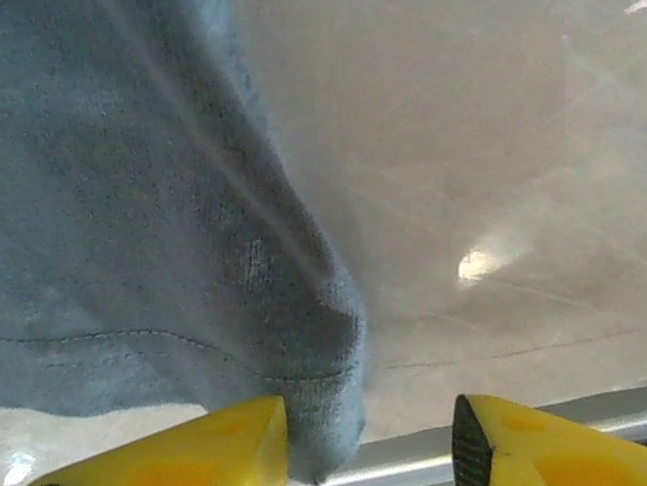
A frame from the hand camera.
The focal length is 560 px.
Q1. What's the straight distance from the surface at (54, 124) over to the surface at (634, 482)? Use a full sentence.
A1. Measured in 3D, the distance from the surface at (54, 124) to the surface at (634, 482) is 89 millimetres.

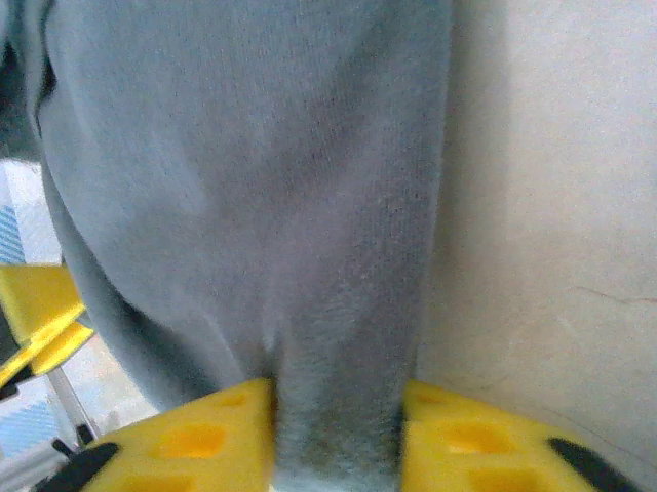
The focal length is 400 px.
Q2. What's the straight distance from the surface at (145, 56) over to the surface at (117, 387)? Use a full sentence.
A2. Measured in 3D, the distance from the surface at (145, 56) to the surface at (117, 387) is 278 millimetres.

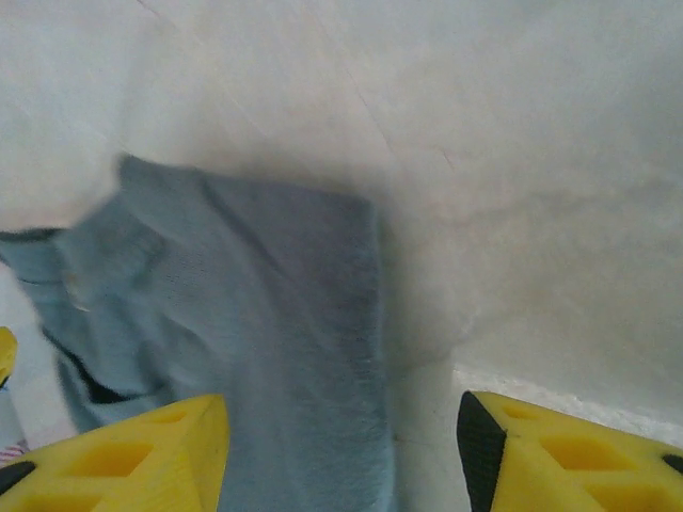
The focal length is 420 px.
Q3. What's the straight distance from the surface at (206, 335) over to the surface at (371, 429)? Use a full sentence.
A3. Measured in 3D, the distance from the surface at (206, 335) to the surface at (371, 429) is 66 millimetres.

